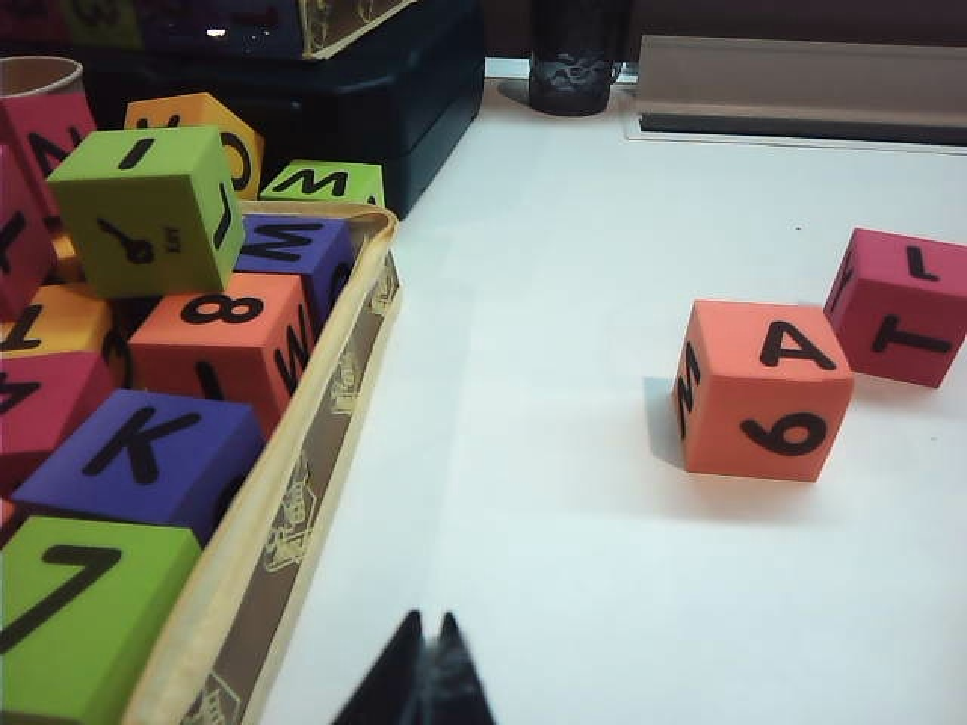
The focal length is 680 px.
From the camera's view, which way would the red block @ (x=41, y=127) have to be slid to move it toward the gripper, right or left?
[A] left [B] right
[B] right
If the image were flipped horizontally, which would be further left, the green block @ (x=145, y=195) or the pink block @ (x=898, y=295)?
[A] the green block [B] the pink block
[B] the pink block
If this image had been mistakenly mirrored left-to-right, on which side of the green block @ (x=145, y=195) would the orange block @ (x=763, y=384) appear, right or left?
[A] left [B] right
[A] left
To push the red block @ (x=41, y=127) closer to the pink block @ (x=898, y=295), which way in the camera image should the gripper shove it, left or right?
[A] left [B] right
[B] right
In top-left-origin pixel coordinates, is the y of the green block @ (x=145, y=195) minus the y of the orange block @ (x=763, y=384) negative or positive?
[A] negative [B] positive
[A] negative
